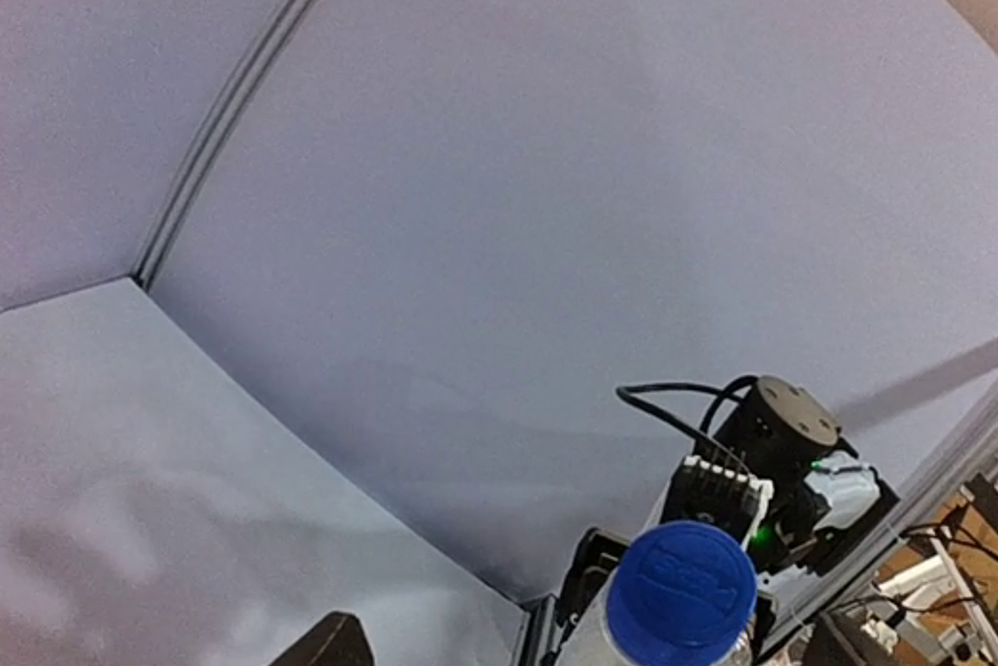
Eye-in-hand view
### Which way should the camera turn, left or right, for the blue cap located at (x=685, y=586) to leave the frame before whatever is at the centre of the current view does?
left

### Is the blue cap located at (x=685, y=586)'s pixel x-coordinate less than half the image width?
no

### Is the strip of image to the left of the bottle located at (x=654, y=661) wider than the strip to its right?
yes

